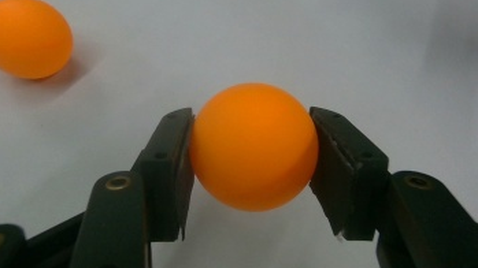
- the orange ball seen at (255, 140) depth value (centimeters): 6.8
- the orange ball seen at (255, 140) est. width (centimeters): 3.3
